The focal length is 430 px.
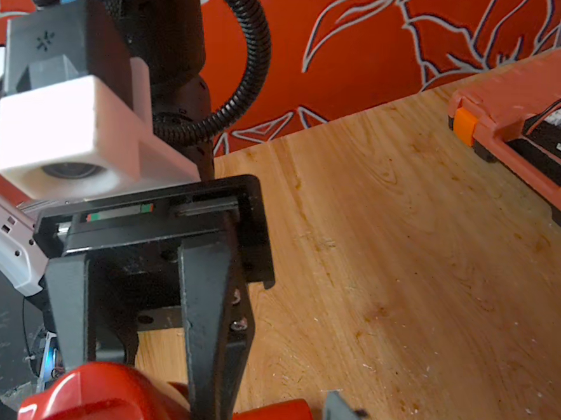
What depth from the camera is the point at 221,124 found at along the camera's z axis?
0.20 metres

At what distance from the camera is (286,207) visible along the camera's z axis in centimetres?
64.0

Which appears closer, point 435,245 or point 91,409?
point 91,409

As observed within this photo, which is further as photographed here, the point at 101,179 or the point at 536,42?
the point at 536,42

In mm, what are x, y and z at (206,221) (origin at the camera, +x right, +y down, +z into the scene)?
(-30, 4, 167)

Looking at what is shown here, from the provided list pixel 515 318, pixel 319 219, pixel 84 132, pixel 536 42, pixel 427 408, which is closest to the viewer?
pixel 84 132

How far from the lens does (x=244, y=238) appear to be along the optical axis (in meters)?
0.20

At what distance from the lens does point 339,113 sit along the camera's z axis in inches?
31.73

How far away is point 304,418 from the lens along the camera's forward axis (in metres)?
0.42

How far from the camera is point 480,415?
453 mm

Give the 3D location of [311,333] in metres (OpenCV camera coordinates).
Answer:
(0.028, 0.128, 0.514)

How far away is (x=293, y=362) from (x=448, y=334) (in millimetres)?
154

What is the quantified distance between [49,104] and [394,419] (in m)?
0.44

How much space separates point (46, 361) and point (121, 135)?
527mm

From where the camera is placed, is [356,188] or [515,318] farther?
[356,188]

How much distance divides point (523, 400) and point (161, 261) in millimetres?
405

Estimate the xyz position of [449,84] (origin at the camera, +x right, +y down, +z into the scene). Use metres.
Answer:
(0.245, -0.184, 0.759)

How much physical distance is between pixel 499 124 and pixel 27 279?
57.3cm

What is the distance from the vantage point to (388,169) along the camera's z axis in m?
0.66

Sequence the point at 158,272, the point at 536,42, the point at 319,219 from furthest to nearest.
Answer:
the point at 536,42 → the point at 319,219 → the point at 158,272

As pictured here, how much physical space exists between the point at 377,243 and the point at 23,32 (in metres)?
0.52

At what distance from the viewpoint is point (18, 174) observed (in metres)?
0.10

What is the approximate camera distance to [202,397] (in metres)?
0.14
